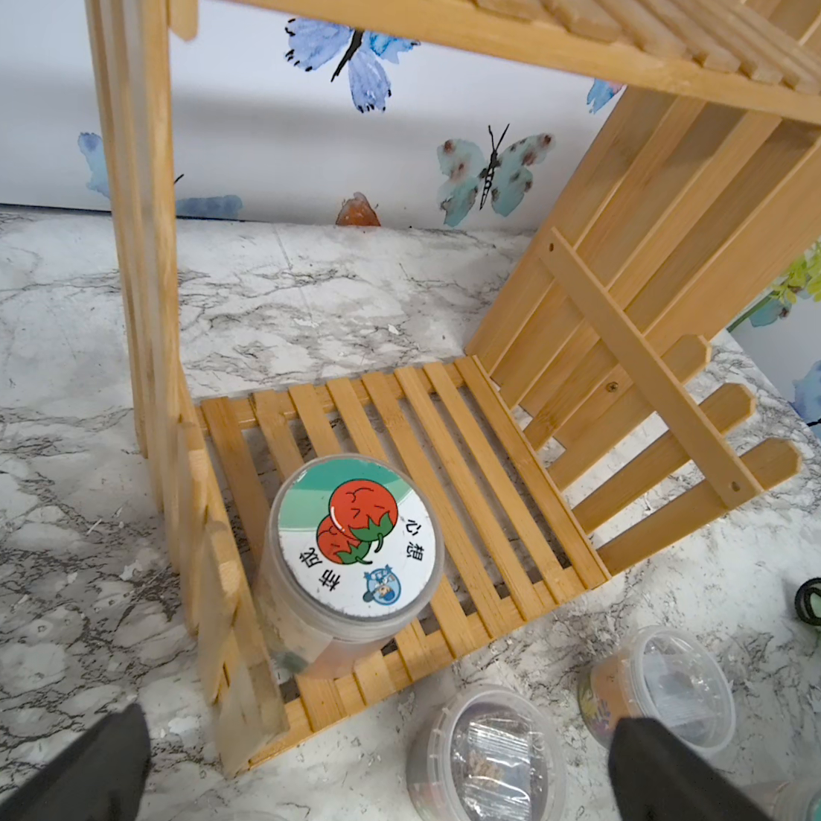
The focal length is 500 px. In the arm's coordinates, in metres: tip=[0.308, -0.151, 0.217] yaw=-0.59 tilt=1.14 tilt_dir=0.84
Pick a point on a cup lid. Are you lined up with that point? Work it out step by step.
Cup lid: pixel (358, 537)
Where the gripper would land if lowered straight down: (254, 814)
Offset right in the picture ≈ 0.020 m
Offset up in the picture ≈ 0.092 m
Picture right, in the arm's axes = (cos(yaw), sin(yaw)) = (cos(-0.59), sin(-0.59)) = (0.831, -0.556)
Picture up, in the arm's axes = (-sin(yaw), cos(yaw)) = (0.556, 0.831)
Move = offset right × picture right + offset up × picture up = 0.020 × (0.831, -0.556) + 0.092 × (0.556, 0.831) = (0.068, 0.065) m
Target = tip + move = (0.308, -0.151) + (0.068, 0.065) = (0.376, -0.086) m
Distance to move = √(0.068² + 0.065²) = 0.094 m
Lined up (within 0.02 m)? 0.094 ≥ 0.02, so no
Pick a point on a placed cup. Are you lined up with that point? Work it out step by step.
Placed cup: pixel (661, 677)
Where the gripper would land if lowered straight down: (254, 814)
Offset right in the picture ≈ 0.223 m
Offset up in the picture ≈ 0.065 m
Picture right, in the arm's axes = (cos(yaw), sin(yaw)) = (cos(-0.59), sin(-0.59)) = (0.831, -0.556)
Picture up, in the arm's axes = (-sin(yaw), cos(yaw)) = (0.556, 0.831)
Move = offset right × picture right + offset up × picture up = 0.223 × (0.831, -0.556) + 0.065 × (0.556, 0.831) = (0.221, -0.070) m
Target = tip + move = (0.308, -0.151) + (0.221, -0.070) = (0.529, -0.221) m
Distance to move = √(0.221² + (-0.070)²) = 0.232 m
Lined up (within 0.02 m)? 0.232 ≥ 0.02, so no
